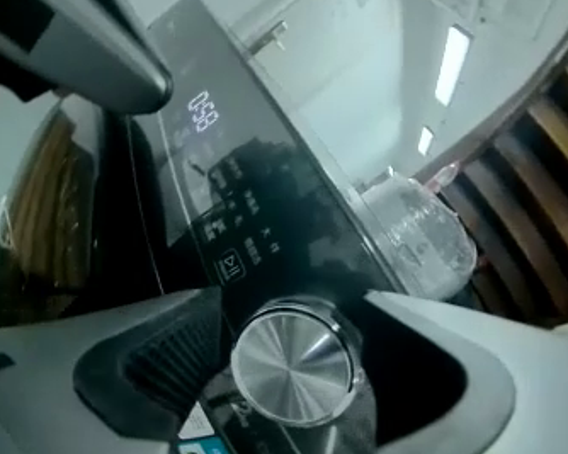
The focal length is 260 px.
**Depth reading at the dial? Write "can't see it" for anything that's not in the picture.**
0.11 m.

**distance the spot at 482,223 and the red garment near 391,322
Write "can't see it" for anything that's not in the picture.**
can't see it

